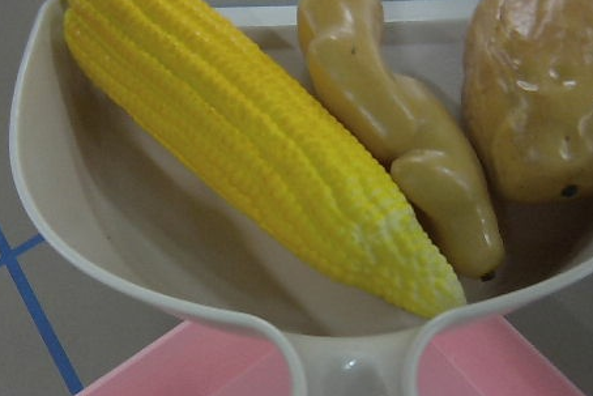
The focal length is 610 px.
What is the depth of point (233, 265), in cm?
19.5
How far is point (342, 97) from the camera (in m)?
0.19
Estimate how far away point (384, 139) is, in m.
0.18
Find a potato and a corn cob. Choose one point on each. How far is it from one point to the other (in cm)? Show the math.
Potato: pixel (551, 42), depth ≈ 17.3 cm
Corn cob: pixel (171, 62), depth ≈ 18.9 cm
Difference in the image plane ≈ 11.2 cm
Depth difference = 18.9 − 17.3 = 1.6 cm
Total distance = √(difference in the image plane² + depth difference²) = √(11.2² + 1.6²) = 11.3 cm
